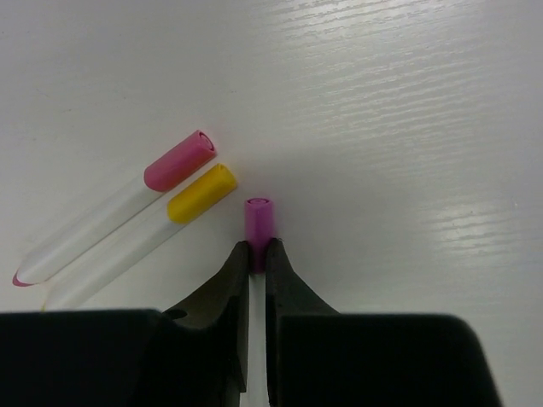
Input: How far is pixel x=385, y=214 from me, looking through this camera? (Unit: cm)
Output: approx. 13.8 cm
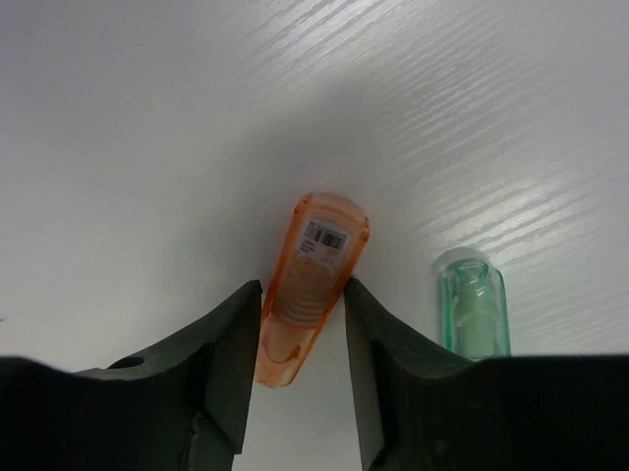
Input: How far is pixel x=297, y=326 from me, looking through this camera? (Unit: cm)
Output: approx. 14.5 cm
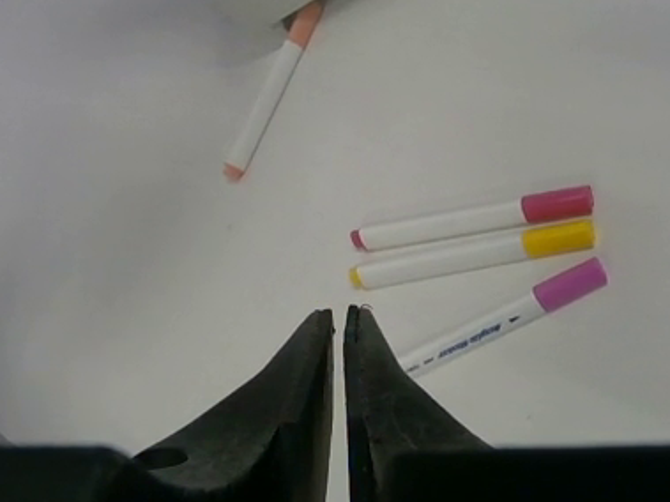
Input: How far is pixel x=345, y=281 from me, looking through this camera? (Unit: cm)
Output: approx. 36.5 cm
